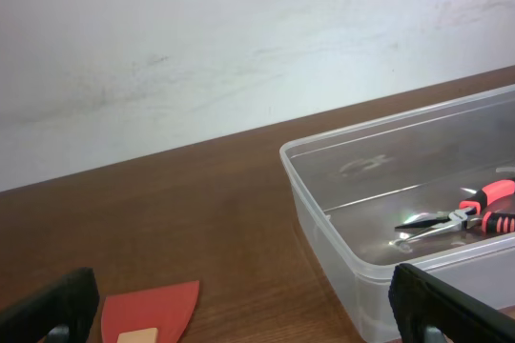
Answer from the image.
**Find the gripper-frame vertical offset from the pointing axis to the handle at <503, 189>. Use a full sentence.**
The TCP, moving up or down in the gripper frame to center on the handle at <503, 189>, needs to go 8.7cm down.

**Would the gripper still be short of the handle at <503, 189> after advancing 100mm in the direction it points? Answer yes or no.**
yes

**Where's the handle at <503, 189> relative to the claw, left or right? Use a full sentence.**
To center on the handle at <503, 189>, the arm must translate right.

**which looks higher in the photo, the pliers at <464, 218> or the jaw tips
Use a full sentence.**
The pliers at <464, 218> is higher in the photo.

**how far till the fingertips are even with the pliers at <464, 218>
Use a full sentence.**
Ignoring sideways offset, the pliers at <464, 218> is ahead of the fingertips along the gripper's pointing direction by 18.6cm.

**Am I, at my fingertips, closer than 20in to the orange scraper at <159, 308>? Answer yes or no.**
yes

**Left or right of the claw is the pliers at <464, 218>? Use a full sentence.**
Measured against the claw, the pliers at <464, 218> lies right.

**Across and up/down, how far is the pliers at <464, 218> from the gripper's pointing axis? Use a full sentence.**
To center the pliers at <464, 218> on the tool axis, the gripper moves 21.9cm right and 10.5cm down.

